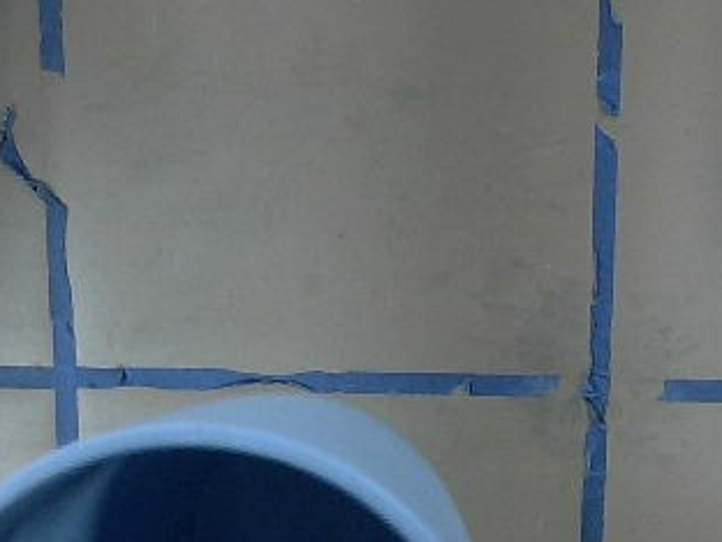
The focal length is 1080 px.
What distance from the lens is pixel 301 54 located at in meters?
0.458

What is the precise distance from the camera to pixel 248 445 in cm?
15.8

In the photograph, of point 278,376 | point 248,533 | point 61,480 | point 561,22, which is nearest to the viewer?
point 61,480

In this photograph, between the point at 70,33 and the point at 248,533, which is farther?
the point at 70,33

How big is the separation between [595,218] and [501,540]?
0.496ft

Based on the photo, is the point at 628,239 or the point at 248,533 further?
the point at 628,239

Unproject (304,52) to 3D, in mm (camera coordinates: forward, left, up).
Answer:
(458, 24, 93)

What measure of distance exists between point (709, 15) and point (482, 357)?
6.85 inches

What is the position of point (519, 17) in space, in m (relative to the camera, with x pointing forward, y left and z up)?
(0.449, -0.066, 0.106)

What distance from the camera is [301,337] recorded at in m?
0.476

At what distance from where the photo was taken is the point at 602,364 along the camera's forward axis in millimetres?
469

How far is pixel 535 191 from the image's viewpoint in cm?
46.0

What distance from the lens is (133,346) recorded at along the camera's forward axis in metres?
0.483

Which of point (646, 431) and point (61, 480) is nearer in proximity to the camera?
point (61, 480)

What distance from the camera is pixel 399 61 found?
1.494 ft

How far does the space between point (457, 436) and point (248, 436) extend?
32.9cm

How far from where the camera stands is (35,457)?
493 millimetres

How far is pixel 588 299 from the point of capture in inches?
18.31

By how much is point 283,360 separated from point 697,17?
23.0cm

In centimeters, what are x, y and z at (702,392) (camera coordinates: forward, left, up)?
(46.8, -15.0, -5.4)

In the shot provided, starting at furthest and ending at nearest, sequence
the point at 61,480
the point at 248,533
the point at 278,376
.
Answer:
1. the point at 278,376
2. the point at 248,533
3. the point at 61,480

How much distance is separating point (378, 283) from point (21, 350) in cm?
16.2

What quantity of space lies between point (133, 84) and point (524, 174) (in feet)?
0.563
